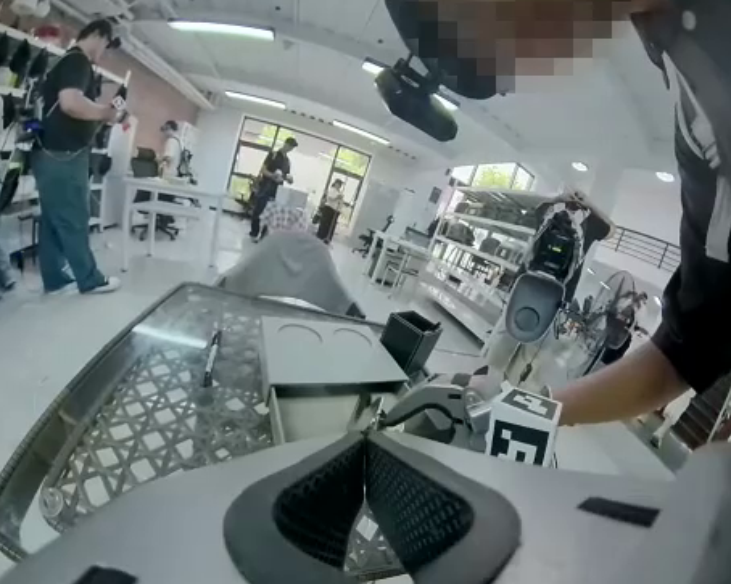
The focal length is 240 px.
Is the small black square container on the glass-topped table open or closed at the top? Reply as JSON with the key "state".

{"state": "open"}

Could you figure out which of the spot at (x=549, y=311) and the point seen at (x=303, y=356) is farther away?

the spot at (x=549, y=311)

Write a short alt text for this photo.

A wide-angle gripper view of a glass-topped table with a box and a pen-like object on it, in a bright room where several people are standing.

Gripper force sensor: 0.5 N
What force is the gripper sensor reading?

0.5 N

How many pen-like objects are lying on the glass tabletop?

There is one pen-like object on the glass tabletop.

